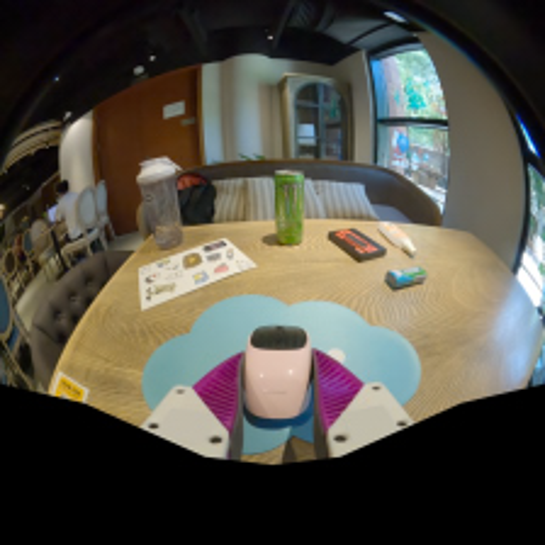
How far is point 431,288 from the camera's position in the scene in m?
0.30

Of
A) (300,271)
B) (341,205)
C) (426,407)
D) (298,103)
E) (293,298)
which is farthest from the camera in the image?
(298,103)

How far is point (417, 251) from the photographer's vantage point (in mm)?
414

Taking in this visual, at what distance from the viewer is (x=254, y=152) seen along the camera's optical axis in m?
2.43

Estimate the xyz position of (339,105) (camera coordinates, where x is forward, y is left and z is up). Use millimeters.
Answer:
(2026, -869, 2171)

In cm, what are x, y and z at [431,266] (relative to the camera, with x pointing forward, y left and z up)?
(36.1, -34.0, 1.2)

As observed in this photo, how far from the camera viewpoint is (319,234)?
0.49 metres

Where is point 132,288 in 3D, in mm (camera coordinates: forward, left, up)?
(338, 265, -31)

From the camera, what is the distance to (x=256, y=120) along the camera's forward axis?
7.296 feet

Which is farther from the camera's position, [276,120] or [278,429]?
[276,120]

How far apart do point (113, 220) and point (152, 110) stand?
180.2 centimetres

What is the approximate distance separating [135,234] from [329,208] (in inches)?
113.05

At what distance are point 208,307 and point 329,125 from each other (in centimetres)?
283.1

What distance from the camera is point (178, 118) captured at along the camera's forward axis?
211.8 cm

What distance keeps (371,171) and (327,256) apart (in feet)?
4.17

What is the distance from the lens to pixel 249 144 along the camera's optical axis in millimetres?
2375

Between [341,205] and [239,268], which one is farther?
[341,205]

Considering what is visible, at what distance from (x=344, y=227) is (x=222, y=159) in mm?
2565

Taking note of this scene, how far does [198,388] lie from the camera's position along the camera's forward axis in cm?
9.8

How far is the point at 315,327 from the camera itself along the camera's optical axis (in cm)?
25.4

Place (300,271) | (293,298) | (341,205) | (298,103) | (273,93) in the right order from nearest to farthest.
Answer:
1. (293,298)
2. (300,271)
3. (341,205)
4. (298,103)
5. (273,93)

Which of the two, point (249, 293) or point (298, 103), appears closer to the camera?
point (249, 293)

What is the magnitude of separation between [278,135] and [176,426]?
2.99 m
